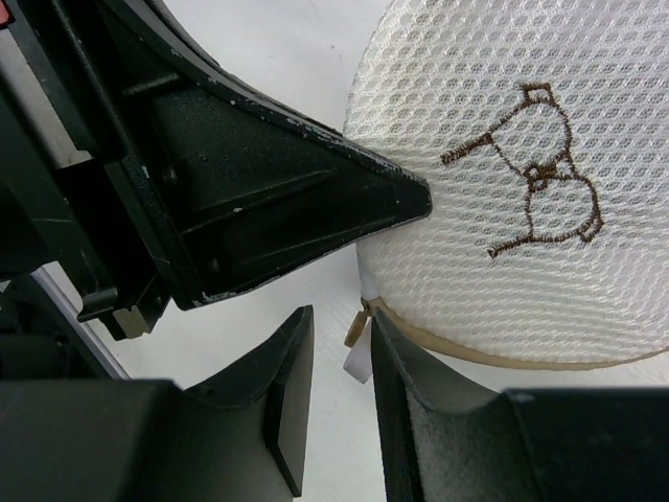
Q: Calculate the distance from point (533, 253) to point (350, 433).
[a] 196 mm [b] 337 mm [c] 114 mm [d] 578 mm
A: a
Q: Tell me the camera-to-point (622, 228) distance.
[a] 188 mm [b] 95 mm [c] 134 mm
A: c
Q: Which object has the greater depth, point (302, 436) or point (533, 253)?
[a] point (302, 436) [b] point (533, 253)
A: b
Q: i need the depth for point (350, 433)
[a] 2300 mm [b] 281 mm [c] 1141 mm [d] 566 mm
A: b
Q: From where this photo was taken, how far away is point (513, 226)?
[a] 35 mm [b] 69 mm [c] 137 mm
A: c
